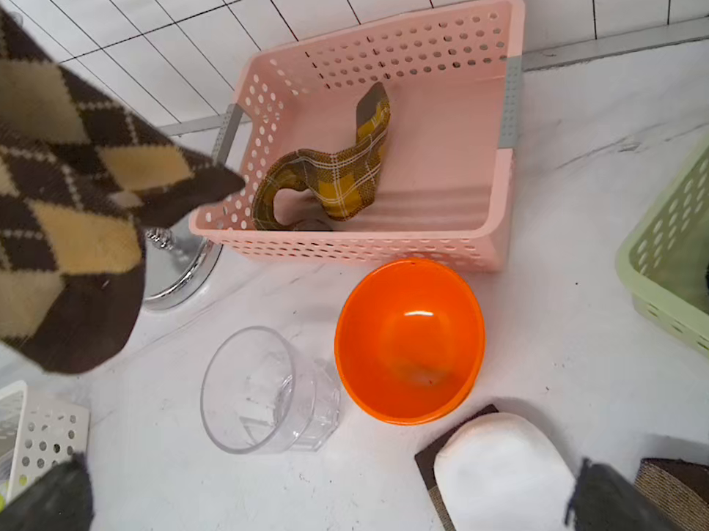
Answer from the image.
Q: Splitting the photo into two halves along a vertical line through the gripper, is the white sock at (x=506, y=480) found in the left or right part?
A: right
Q: Suppose a half-photo thumbnail must include the white sock at (x=506, y=480). Which half, right or left, should it show?
A: right
